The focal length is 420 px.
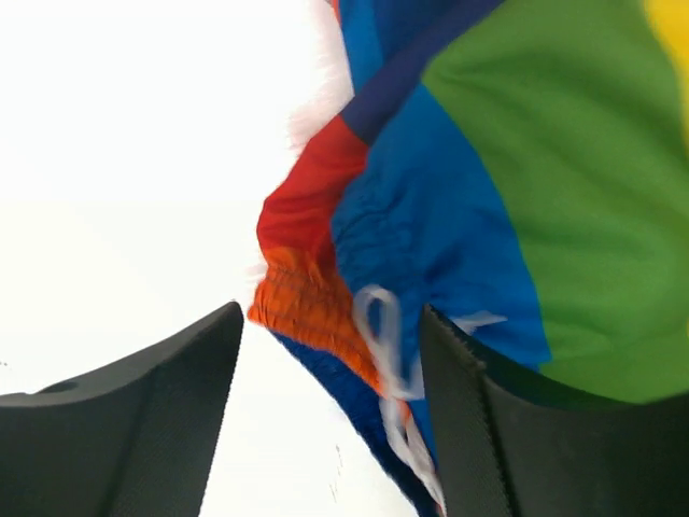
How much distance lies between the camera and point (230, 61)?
175mm

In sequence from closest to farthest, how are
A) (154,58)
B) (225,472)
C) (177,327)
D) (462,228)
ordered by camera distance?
(462,228), (154,58), (177,327), (225,472)

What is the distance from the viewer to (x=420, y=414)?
16.9 centimetres

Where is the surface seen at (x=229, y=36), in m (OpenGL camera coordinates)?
(-0.047, 0.093, -0.172)

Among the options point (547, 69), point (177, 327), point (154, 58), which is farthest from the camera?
point (177, 327)

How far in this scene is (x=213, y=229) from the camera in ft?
0.663

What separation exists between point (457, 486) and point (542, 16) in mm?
130

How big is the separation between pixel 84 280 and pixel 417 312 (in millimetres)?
172

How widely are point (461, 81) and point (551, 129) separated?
33 millimetres

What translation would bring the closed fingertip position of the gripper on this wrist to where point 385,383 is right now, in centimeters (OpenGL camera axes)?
(2.3, -3.2, -1.9)

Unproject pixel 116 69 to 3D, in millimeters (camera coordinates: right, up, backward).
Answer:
(-98, 83, -179)

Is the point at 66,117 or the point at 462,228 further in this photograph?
the point at 66,117

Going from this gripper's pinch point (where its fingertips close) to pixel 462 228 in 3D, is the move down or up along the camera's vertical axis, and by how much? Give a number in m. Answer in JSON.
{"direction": "up", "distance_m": 0.028}

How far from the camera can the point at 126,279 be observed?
0.215m

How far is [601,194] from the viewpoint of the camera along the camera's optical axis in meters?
0.138

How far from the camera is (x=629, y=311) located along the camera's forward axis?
15.0cm

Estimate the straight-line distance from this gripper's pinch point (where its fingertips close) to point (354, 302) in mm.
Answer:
18

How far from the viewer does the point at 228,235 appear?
0.203m

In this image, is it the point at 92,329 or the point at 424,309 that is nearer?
the point at 424,309

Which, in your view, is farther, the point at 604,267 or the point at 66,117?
the point at 66,117

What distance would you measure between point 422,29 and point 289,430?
0.690ft

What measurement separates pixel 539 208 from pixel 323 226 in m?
0.080

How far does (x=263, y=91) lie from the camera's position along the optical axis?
17.8 cm

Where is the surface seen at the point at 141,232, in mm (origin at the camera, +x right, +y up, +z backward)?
(-99, 15, -205)

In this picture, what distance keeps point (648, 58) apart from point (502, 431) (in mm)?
119

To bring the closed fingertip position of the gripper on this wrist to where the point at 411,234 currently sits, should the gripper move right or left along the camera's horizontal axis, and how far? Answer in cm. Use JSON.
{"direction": "right", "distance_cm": 3.0}

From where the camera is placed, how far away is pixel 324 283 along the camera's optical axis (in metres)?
0.174
